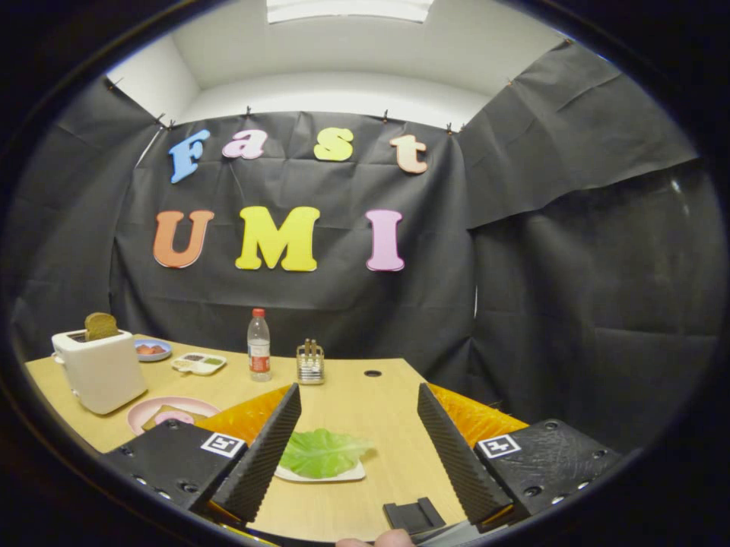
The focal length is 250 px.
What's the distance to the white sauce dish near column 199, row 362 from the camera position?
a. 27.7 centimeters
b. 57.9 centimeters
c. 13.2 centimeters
b
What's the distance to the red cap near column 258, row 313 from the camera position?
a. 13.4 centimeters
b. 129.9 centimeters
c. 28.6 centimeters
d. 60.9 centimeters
d
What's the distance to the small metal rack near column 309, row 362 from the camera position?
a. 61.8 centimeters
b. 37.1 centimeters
a
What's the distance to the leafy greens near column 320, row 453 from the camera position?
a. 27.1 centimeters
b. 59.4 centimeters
a
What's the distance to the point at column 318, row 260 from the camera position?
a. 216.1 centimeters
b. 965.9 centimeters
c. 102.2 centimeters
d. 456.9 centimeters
c
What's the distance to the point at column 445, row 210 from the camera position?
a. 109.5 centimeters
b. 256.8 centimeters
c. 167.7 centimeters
a
